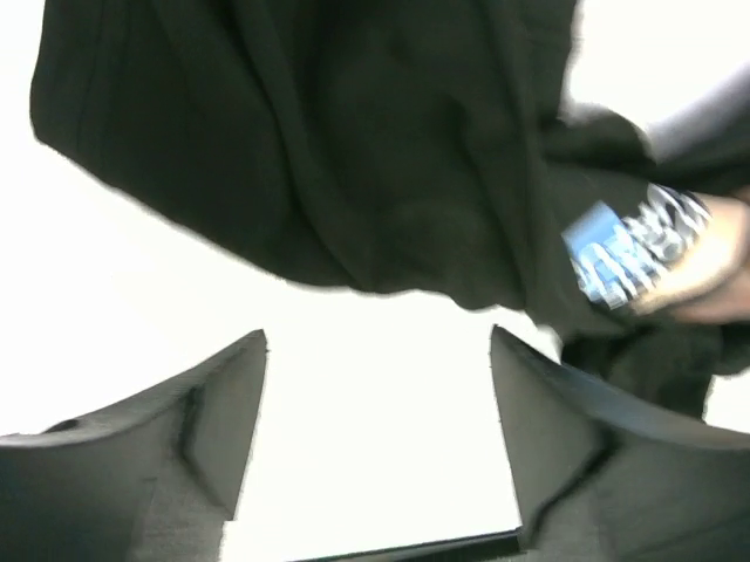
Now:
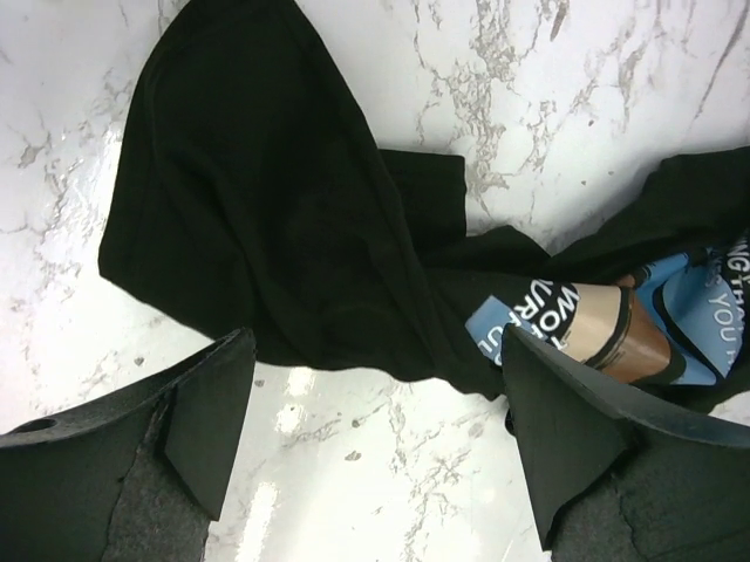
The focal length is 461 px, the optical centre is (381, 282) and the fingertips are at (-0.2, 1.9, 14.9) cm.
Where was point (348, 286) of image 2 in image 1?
[420, 176]
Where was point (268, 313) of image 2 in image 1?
[303, 210]
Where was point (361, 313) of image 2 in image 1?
[433, 216]
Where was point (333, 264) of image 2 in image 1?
[403, 141]
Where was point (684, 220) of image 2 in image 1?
out of view
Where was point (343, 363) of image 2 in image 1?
[400, 285]
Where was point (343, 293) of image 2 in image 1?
[413, 186]
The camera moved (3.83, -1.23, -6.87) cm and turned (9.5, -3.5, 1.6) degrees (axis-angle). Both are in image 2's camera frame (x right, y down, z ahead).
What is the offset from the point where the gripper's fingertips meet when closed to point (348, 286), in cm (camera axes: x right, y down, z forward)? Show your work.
In image 1: (420, 176)
Lens distortion: small
Corrected for the turn = (420, 176) rotated by (-9.5, 3.5, -1.6) degrees = (445, 252)
Shift in x = 445 - 348 = 97 px
Pixels from centre = 445 - 381 = 64 px
Depth = (focal length · move right - pixels from centre · move ahead) / shift = (461 · 3.83 - 64 · (-6.87)) / 97 = (1765.63 - (-439.68)) / 97 = 2205.31 / 97 = 22.7 cm
Right of the camera = (x - centre x) · depth / focal length = (348 - 381) · 22.7 / 461 = -1.6 cm
Down from the camera = (y - centre y) · depth / focal length = (286 - 282) · 22.7 / 461 = 0.2 cm
From the fingertips = (right, down, depth) - fingertips = (-1.6, 0.2, 22.7) - (-0.2, 1.9, 14.9) = (-1.4, -1.7, 7.8) cm
Between the fingers? no
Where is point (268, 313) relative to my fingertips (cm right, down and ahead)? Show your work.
In image 1: (303, 210)
Lens distortion: small
Corrected for the turn = (303, 210) rotated by (-9.5, 3.5, -1.6) degrees = (332, 289)
Shift in x = 332 - 268 = 64 px
Pixels from centre = 332 - 381 = -49 px
Depth = (focal length · move right - pixels from centre · move ahead) / shift = (461 · 3.83 - (-49) · (-6.87)) / 64 = (1765.63 - 336.63) / 64 = 1429 / 64 = 22.3 cm
Right of the camera = (x - centre x) · depth / focal length = (268 - 381) · 22.3 / 461 = -5.5 cm
Down from the camera = (y - centre y) · depth / focal length = (313 - 282) · 22.3 / 461 = 1.5 cm
From the fingertips = (right, down, depth) - fingertips = (-5.5, 1.5, 22.3) - (-0.2, 1.9, 14.9) = (-5.3, -0.4, 7.4) cm
Between the fingers? no
